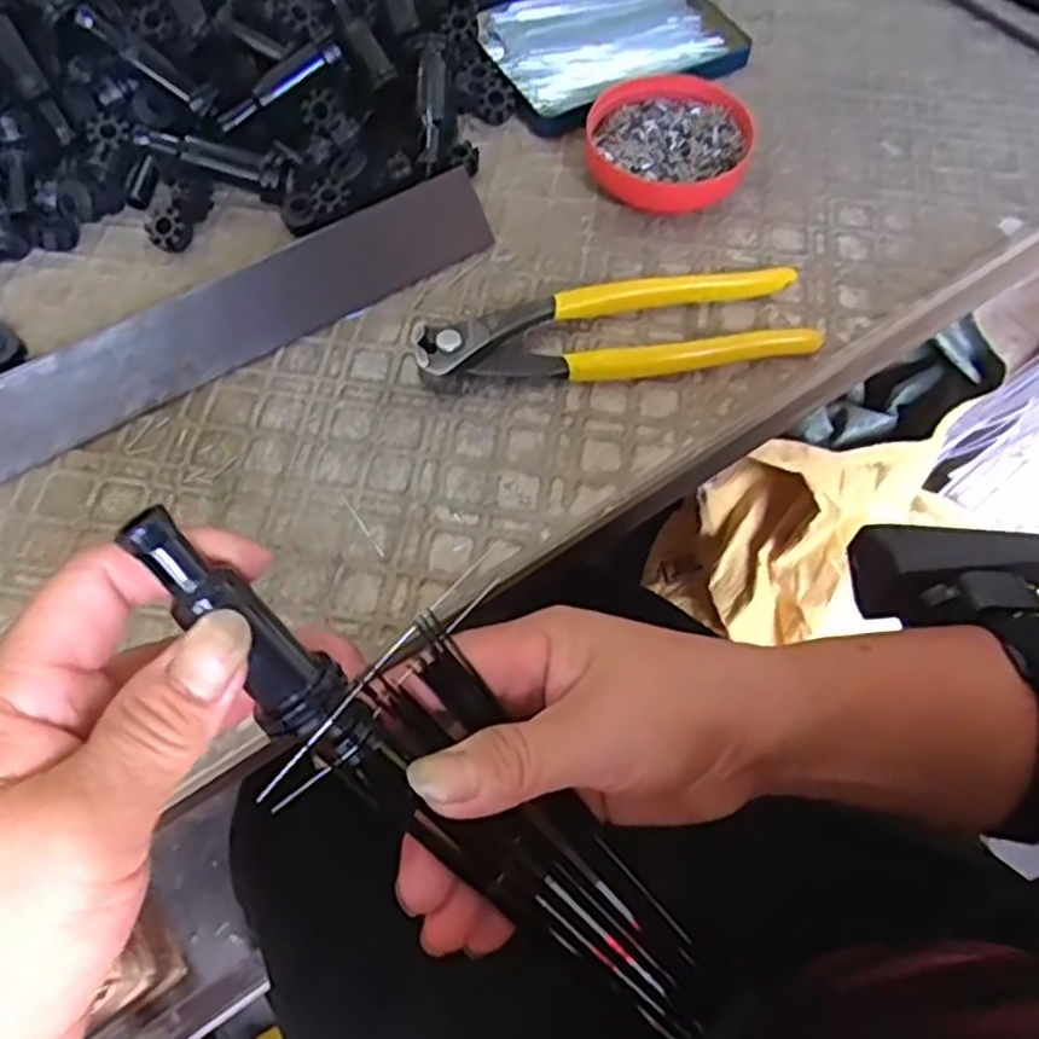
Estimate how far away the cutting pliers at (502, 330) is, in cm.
35.8
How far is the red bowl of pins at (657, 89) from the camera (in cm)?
40.0
